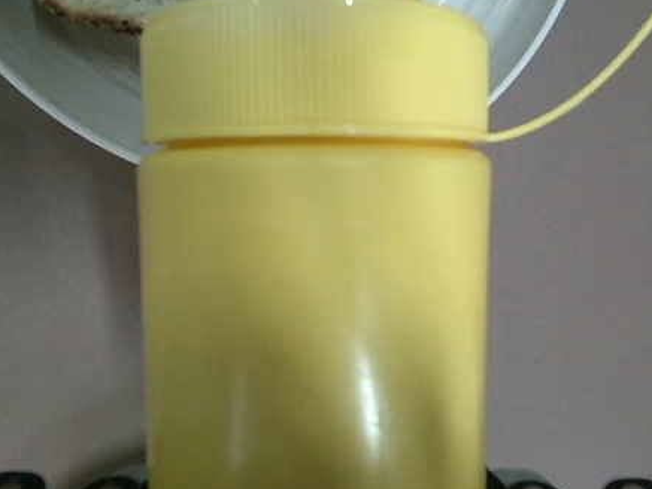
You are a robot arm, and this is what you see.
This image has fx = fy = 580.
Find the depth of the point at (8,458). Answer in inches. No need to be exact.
10 inches
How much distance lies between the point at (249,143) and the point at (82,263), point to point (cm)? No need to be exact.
17 centimetres
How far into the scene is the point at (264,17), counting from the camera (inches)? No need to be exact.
3 inches
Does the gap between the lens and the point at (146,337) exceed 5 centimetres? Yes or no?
yes
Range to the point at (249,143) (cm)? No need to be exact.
8 centimetres
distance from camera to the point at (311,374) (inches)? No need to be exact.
3 inches
